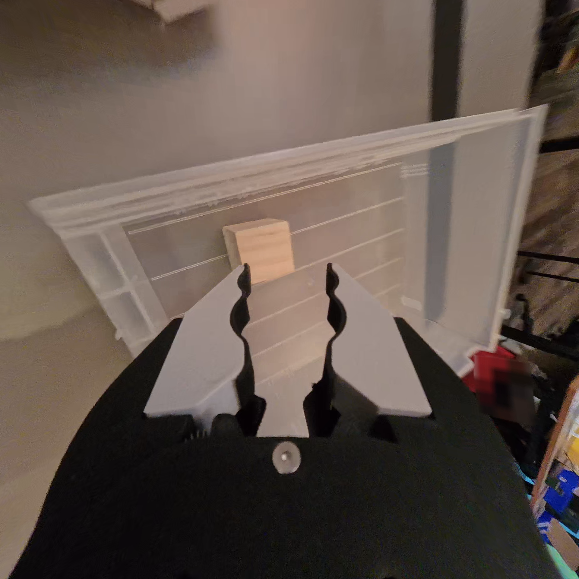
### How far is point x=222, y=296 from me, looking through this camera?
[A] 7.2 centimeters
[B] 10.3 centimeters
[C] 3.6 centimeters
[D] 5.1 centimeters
[B] 10.3 centimeters

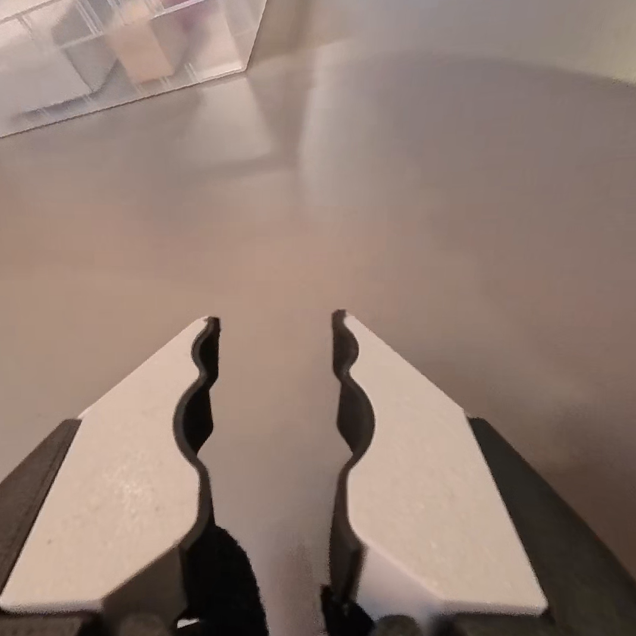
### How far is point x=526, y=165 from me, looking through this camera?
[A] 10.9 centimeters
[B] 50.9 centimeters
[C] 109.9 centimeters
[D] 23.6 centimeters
[D] 23.6 centimeters

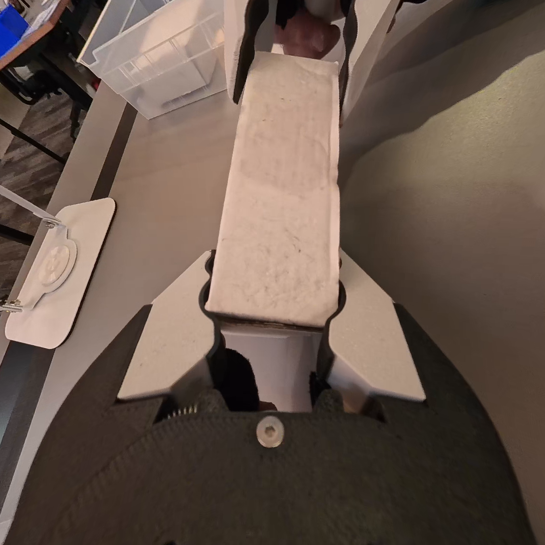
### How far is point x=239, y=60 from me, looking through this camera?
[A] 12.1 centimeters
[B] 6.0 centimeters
[A] 12.1 centimeters

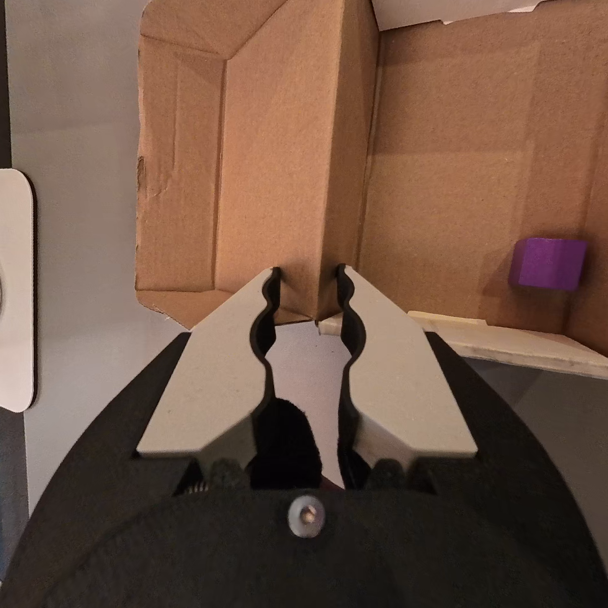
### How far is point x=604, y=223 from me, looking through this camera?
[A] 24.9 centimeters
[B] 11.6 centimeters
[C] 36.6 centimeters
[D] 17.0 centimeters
[B] 11.6 centimeters

